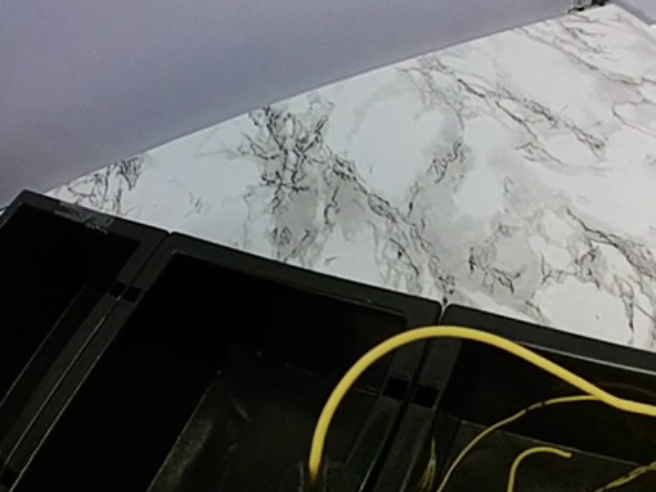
farthest of pixel (391,307) and pixel (140,34): Pixel (140,34)
pixel (60,117) z distance from camera: 429 mm
farther from viewpoint pixel (581,60) vs pixel (572,252): Pixel (581,60)
est. distance pixel (60,117) to pixel (572,252): 427 mm
pixel (598,51) range from camera: 380 mm
lens-to-pixel (362,387) distance: 234 mm
